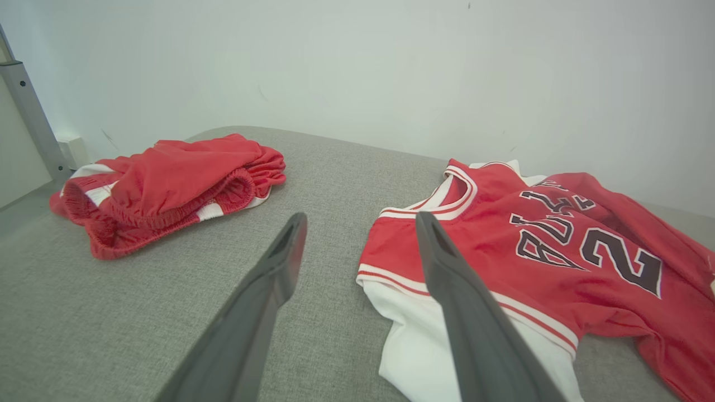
To grasp the garment located at (135,197), the gripper must open about 7 centimetres.
The distance between the camera and the garment located at (135,197) comes out to 20 centimetres.
